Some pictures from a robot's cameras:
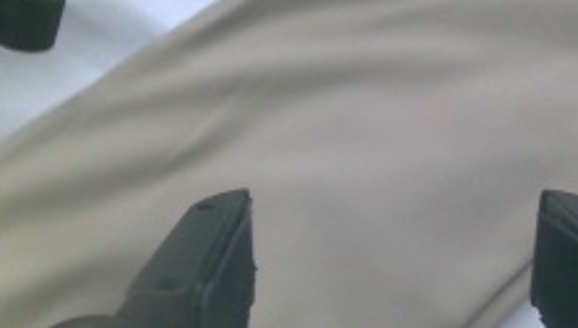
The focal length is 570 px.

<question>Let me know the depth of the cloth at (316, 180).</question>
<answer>~7.2 inches</answer>
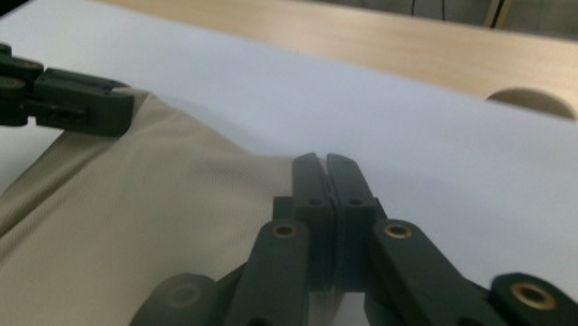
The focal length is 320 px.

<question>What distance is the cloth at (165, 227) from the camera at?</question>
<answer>~5.3 inches</answer>
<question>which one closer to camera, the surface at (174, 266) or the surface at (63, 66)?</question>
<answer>the surface at (174, 266)</answer>
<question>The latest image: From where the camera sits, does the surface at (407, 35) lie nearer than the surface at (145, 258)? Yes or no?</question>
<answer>no</answer>
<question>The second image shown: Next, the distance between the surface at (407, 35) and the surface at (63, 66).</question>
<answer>~11.9 inches</answer>
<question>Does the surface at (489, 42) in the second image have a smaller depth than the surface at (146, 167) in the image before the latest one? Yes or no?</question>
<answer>no</answer>
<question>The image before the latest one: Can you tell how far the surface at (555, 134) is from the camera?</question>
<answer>~7.0 inches</answer>
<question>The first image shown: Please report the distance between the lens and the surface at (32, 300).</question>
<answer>~7.1 inches</answer>
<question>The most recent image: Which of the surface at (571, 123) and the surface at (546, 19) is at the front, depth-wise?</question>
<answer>the surface at (571, 123)</answer>
